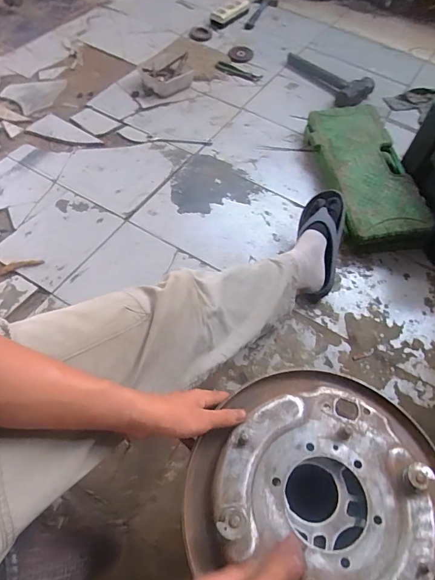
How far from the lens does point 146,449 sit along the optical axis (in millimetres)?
678

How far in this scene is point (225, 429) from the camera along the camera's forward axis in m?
0.445

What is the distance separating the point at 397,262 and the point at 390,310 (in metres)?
0.144

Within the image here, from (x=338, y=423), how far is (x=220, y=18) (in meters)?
1.567

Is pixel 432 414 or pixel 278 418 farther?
pixel 432 414

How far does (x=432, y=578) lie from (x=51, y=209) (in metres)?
0.998

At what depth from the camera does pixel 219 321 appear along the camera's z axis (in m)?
0.575

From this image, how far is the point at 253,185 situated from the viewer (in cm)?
106.0

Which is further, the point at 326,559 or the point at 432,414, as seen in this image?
the point at 432,414

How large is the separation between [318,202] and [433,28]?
3.820 ft

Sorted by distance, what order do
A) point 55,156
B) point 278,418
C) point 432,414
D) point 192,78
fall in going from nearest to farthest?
1. point 278,418
2. point 432,414
3. point 55,156
4. point 192,78

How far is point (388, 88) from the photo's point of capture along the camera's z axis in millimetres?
1345

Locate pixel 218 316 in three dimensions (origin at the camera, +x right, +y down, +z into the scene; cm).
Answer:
(0.1, 4.0, 57.4)

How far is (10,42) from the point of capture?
1.391 metres

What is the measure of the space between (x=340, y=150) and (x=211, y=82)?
0.560 meters

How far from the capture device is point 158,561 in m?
0.588

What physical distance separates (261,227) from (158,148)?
40.8cm

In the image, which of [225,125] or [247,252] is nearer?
[247,252]

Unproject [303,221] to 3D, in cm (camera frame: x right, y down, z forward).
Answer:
(20.1, -15.9, 90.2)

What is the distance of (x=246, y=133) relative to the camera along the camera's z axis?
1.175 m

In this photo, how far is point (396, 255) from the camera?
3.072 feet

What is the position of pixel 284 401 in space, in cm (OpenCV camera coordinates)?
(8.3, 13.7, 46.8)

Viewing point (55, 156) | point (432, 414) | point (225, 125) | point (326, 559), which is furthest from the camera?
point (225, 125)
